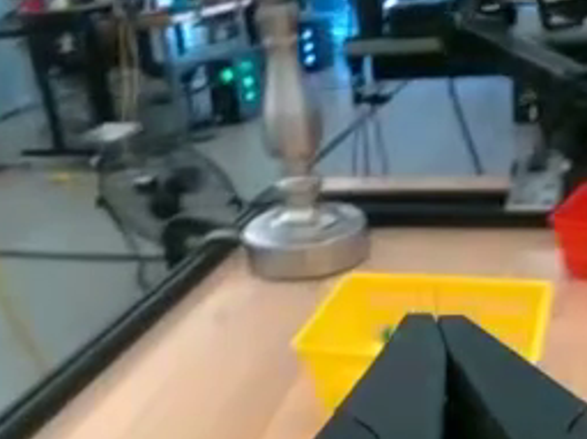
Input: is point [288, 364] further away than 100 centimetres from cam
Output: No
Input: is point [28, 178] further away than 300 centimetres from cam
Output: Yes
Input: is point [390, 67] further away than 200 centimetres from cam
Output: No
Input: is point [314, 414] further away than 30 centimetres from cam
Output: Yes
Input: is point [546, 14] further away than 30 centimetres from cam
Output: Yes
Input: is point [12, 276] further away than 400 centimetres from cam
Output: No
